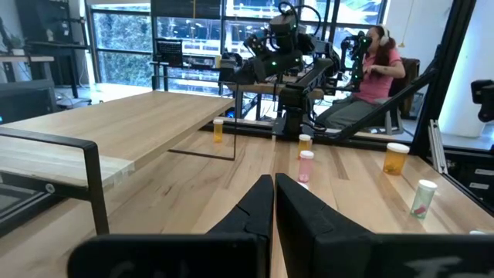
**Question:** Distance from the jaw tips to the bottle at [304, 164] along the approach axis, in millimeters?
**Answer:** Projected onto the approach axis, the distance from the fingertips to the bottle at [304, 164] comes to 372 millimeters.

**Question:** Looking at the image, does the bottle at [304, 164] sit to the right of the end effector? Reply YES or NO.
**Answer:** YES

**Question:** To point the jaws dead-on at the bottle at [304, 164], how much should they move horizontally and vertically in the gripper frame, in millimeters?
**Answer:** The sideways and vertical offset from the gripper's axis to the bottle at [304, 164] is 101 millimeters right and 166 millimeters down.

